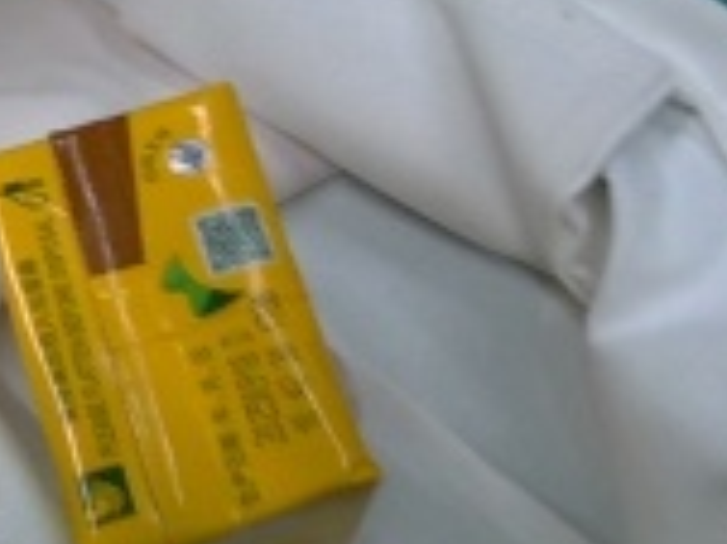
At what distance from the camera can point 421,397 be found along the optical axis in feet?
0.84

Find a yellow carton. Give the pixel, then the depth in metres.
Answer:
[180,349], 0.137 metres

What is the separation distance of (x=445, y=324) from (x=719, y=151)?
7.5cm

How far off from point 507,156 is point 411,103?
0.099 ft

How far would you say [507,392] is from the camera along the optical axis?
0.26 metres

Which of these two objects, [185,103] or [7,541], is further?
[7,541]

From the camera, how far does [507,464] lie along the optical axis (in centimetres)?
25.1

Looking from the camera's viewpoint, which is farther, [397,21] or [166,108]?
[397,21]

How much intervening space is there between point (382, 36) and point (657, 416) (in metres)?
0.11

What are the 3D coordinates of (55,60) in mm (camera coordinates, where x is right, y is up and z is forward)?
(-80, 55, 265)

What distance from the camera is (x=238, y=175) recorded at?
148 millimetres

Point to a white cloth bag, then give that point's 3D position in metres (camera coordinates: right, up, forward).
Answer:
(459, 180), at (0.022, 0.022, 0.254)

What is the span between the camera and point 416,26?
257 mm

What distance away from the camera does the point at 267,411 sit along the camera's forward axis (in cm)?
13.5

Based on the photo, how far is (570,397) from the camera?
0.855ft

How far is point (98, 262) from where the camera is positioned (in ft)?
0.46

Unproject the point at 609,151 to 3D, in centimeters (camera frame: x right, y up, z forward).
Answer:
(5.0, 2.5, 22.2)

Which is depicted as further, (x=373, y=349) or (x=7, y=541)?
(x=373, y=349)

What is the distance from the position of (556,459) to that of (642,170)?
0.235 feet
